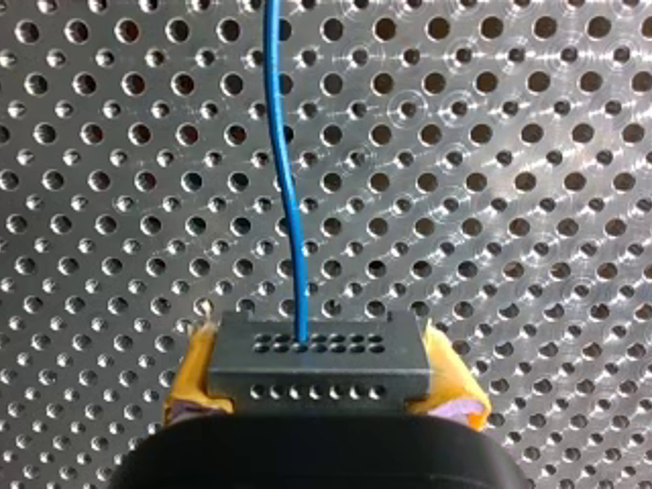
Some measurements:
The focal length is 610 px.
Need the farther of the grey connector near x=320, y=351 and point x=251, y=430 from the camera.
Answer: the grey connector near x=320, y=351
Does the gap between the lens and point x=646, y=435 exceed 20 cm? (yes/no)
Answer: yes
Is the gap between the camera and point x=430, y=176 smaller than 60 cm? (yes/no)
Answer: yes
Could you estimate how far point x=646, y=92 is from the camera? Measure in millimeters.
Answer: 246 mm
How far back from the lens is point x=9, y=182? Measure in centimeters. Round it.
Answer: 27 cm
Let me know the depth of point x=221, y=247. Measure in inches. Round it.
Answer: 11 in
